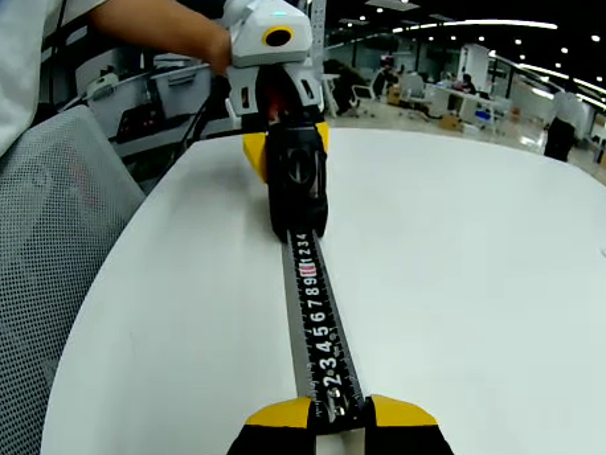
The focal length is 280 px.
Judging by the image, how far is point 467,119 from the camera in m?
3.838

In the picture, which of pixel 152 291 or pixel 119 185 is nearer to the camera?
pixel 152 291

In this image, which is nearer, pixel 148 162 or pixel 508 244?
pixel 508 244

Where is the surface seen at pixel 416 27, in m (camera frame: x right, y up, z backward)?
(2.197, 4.444, -4.568)

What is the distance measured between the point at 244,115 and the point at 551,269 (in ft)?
1.099

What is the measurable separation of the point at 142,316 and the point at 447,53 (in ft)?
21.871

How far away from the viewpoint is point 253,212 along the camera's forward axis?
286mm

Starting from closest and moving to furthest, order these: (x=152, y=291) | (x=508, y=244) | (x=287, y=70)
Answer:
(x=152, y=291) < (x=508, y=244) < (x=287, y=70)

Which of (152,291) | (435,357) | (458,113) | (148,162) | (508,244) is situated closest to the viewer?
(435,357)

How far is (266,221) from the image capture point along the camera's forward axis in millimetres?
269

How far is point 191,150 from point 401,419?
0.541 meters

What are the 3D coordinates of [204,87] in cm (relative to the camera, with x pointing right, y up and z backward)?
(-48.5, 66.7, -116.5)

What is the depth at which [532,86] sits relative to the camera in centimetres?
368.5

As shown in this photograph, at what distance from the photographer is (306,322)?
0.149m

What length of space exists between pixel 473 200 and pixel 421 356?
24.7 cm

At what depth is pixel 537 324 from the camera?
13.5 cm

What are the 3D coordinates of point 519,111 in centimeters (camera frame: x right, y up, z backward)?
(409.1, 246.2, -396.1)

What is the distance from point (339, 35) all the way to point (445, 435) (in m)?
6.284

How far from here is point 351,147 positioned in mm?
482

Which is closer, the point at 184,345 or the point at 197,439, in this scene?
the point at 197,439

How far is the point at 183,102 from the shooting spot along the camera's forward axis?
3.877 ft

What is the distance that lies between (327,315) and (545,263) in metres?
0.217

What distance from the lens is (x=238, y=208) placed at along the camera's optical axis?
29.5 cm
